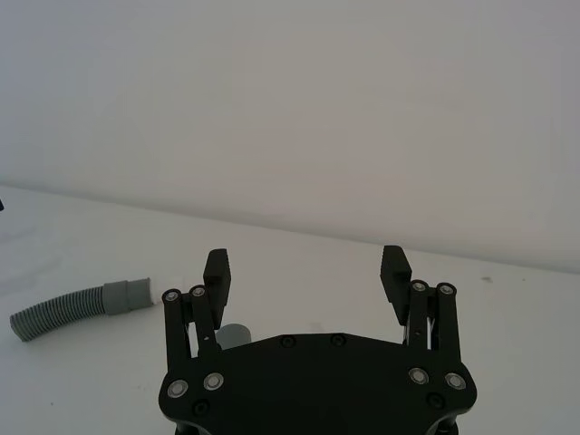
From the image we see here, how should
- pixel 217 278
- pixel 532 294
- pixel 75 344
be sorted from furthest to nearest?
pixel 532 294 → pixel 75 344 → pixel 217 278

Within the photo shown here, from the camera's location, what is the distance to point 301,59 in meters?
0.339

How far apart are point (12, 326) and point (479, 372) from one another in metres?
0.355

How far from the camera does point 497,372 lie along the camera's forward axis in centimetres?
26.6

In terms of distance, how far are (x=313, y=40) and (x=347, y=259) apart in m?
0.214

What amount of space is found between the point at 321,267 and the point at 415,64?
8.13 inches

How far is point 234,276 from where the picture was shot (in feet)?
1.108

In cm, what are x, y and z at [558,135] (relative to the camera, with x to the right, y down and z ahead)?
(23.6, -7.3, 31.2)

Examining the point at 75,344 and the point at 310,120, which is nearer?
the point at 75,344

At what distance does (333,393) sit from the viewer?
98mm

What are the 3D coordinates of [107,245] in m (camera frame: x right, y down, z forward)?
(-0.191, 0.029, 0.367)

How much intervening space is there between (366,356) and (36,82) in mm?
498

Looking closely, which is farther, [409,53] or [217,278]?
[409,53]

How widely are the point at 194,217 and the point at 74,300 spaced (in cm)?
16.3

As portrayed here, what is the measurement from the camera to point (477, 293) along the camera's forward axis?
33.6 centimetres

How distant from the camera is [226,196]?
0.437 meters

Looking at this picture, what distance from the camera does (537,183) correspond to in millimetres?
337

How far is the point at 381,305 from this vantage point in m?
0.316

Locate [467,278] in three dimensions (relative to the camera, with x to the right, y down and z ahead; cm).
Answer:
(17.4, 6.1, 35.2)

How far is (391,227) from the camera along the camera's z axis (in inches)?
15.68

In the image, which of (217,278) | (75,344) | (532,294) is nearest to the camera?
(217,278)

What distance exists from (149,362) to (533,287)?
35.3cm

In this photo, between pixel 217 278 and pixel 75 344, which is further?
pixel 75 344
